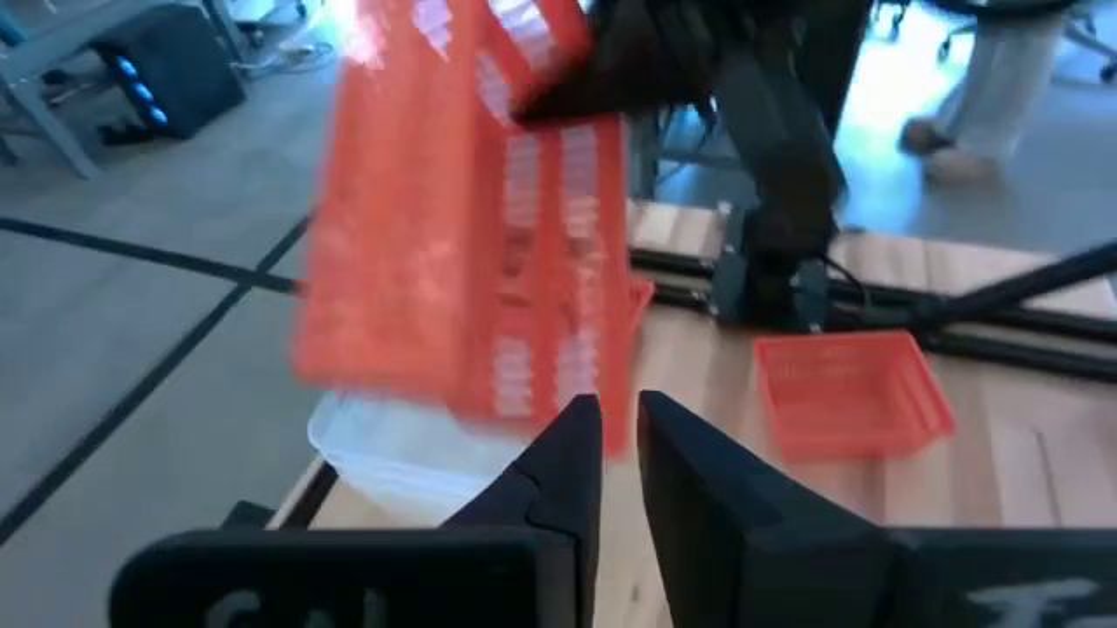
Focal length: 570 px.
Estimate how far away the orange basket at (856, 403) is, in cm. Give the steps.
Actual span ~ 12.2 cm
Edges: (851, 334), (858, 456)
Apparent span = sqrt((858 - 851)**2 + (456 - 334)**2) = 122 px
Depth = focal length * actual span / apparent span = 570 * 12.2 / 122 = 57.0 cm
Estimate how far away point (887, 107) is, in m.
2.35
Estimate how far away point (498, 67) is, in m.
0.22
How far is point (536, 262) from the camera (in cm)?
23.1
